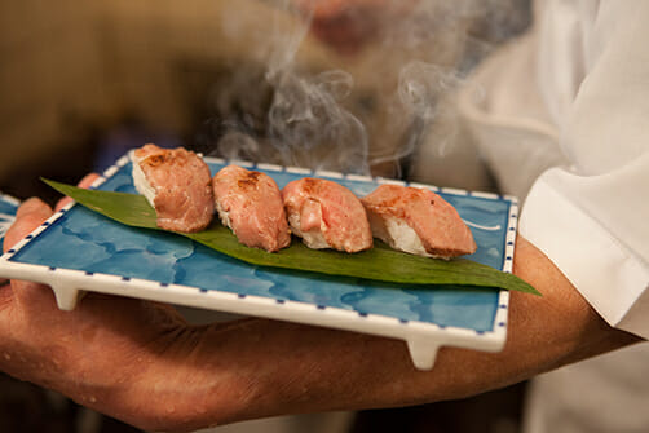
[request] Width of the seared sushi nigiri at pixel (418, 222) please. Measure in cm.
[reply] 3.1 cm
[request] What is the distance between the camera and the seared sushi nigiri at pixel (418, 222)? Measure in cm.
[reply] 45.0 cm
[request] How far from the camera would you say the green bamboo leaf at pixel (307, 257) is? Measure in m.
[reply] 0.442 m
